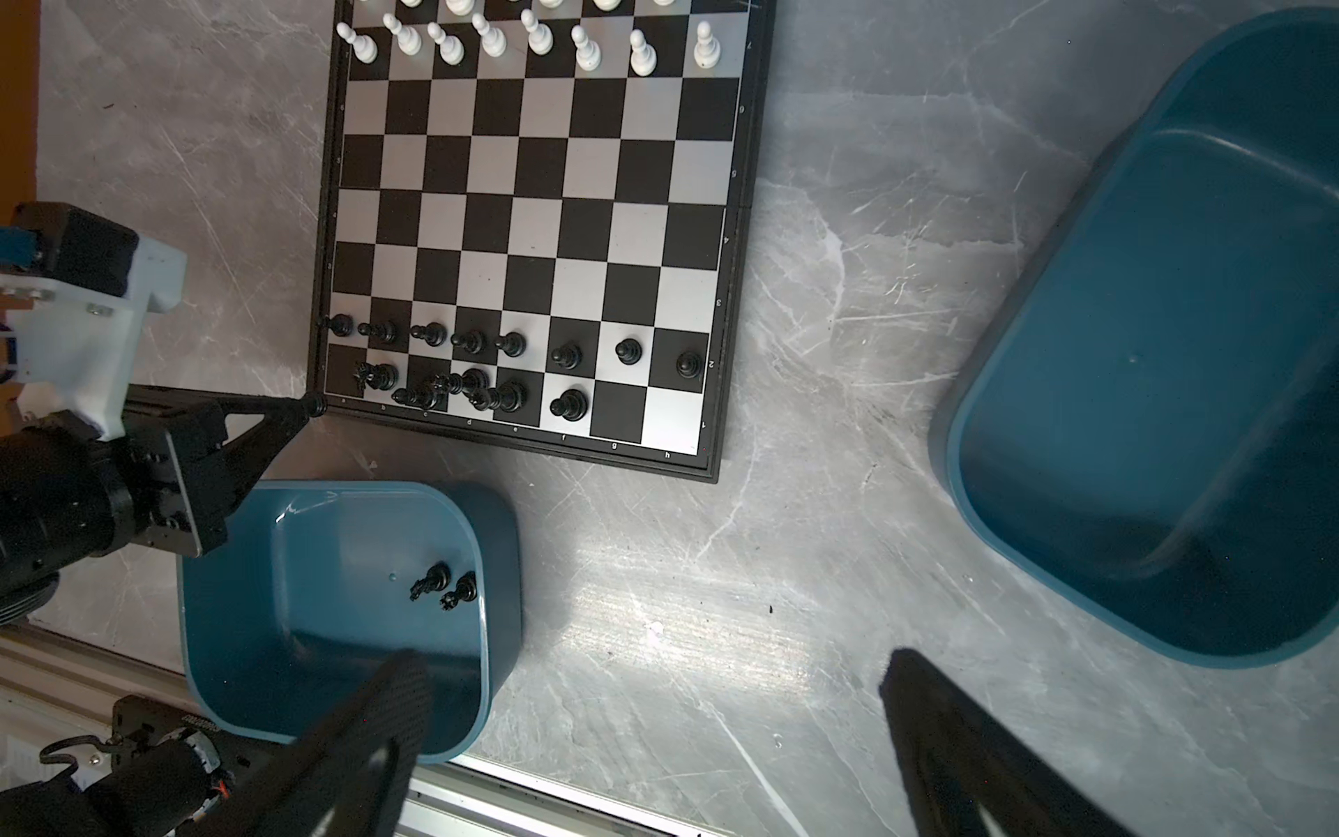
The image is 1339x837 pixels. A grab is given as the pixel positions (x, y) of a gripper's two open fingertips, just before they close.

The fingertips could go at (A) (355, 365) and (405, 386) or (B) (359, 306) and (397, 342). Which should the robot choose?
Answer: A

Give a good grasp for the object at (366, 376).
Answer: [[362, 355], [398, 395]]

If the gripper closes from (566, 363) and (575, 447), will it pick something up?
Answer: Yes

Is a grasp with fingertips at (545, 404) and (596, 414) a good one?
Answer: Yes

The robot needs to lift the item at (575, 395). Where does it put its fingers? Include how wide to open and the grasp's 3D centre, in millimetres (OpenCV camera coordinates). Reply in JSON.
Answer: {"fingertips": [[564, 365], [579, 444]], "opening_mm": 49, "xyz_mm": [-53, 0, 303]}

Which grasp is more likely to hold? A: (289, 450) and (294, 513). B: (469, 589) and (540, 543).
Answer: B

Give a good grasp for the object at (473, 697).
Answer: [[468, 619], [544, 596]]

